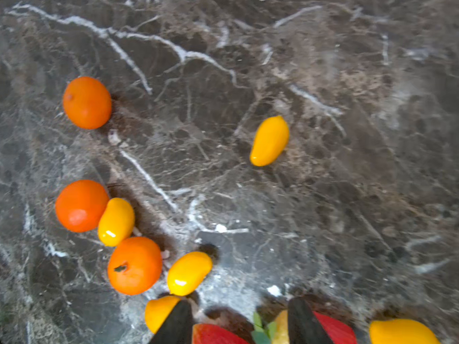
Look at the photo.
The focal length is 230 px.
If each half of the frame held a separate inventory, which half's inventory, left or right, would be missing the small orange at (x=86, y=95)?
=> Right.
In the camera image, with column numbers increasing leftward, does the small orange at (x=86, y=95) have a smaller or larger column number than the gripper?
=> Larger.
